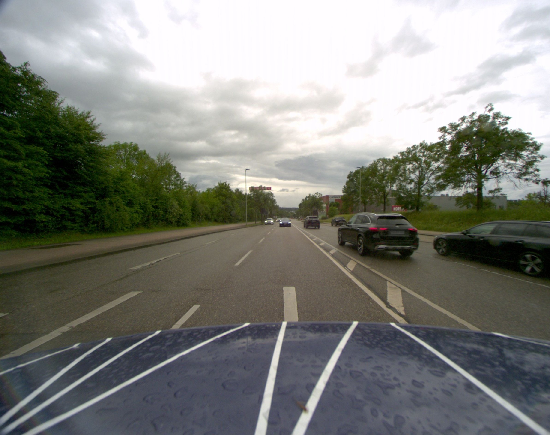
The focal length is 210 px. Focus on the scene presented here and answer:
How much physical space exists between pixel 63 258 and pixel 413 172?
34.2 meters

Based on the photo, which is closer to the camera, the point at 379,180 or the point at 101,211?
the point at 101,211

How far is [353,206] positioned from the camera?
48893 mm

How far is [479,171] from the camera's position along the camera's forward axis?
17.0 metres

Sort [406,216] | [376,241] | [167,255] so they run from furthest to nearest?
[406,216] → [167,255] → [376,241]

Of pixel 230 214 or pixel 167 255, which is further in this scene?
pixel 230 214

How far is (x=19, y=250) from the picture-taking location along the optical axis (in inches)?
430

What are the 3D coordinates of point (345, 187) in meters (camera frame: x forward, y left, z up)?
(54.06, -18.57, 7.79)

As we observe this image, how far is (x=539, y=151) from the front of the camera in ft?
56.6

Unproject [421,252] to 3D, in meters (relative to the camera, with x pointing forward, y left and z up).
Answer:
(5.52, -4.02, -0.95)

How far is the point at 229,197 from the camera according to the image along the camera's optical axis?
5101 cm

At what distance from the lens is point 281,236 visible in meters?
17.2

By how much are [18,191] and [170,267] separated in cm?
1072

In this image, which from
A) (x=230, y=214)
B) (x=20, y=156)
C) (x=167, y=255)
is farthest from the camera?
(x=230, y=214)

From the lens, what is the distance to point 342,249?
33.5 feet

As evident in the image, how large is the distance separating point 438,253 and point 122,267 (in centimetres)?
1007

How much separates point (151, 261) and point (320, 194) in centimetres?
5673

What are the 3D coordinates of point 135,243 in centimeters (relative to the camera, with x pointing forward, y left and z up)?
(1340, 852, -162)

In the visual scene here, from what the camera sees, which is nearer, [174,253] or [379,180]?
[174,253]

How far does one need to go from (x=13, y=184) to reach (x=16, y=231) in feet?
12.8

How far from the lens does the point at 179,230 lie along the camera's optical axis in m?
23.7

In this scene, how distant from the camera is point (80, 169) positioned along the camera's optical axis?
16180mm

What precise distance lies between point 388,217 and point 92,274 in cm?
3730
